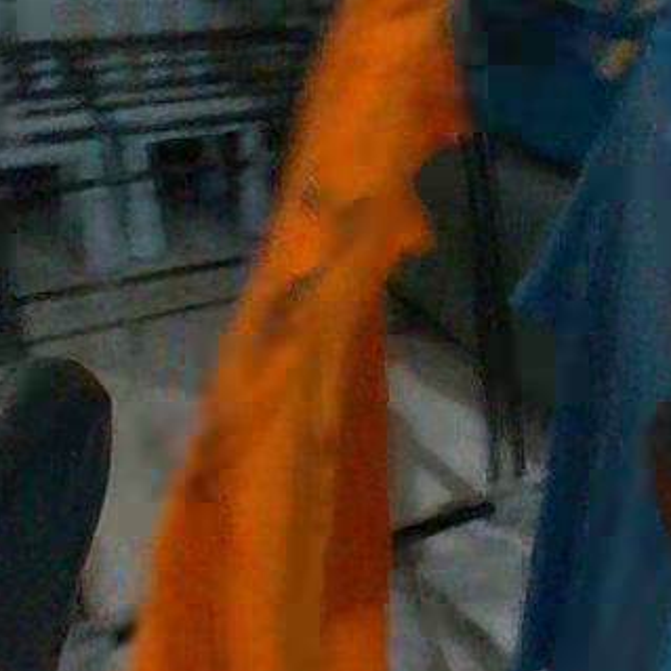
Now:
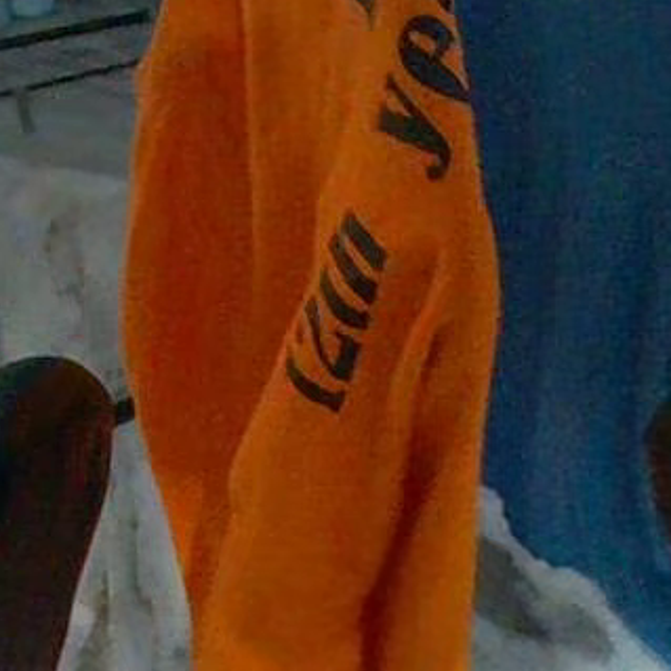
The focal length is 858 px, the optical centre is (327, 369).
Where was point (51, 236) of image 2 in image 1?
[148, 445]
